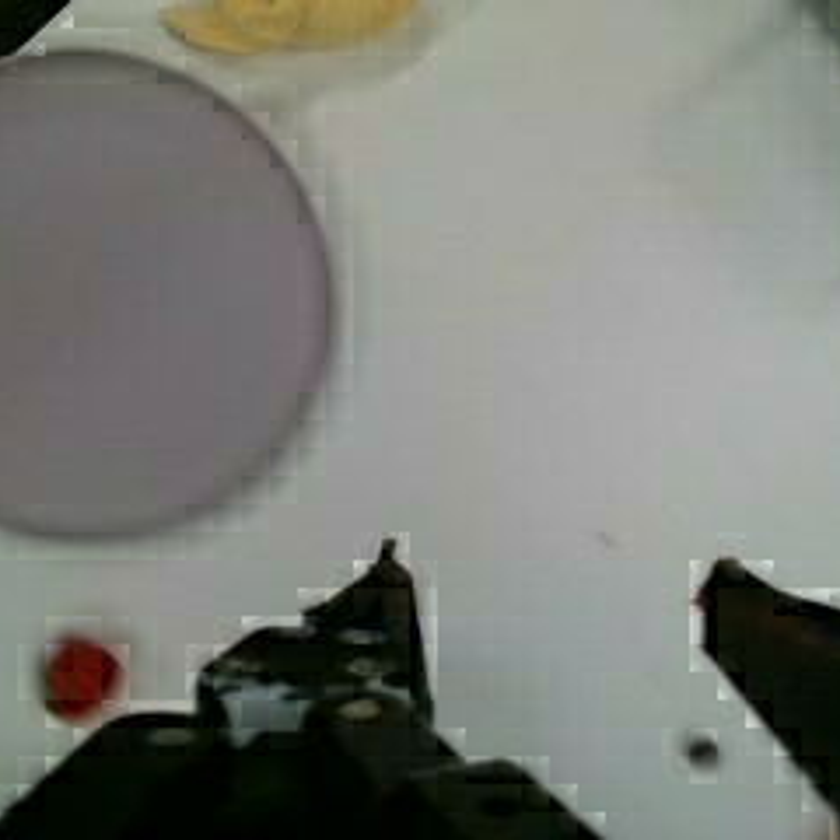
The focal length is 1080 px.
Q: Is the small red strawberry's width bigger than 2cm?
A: Yep
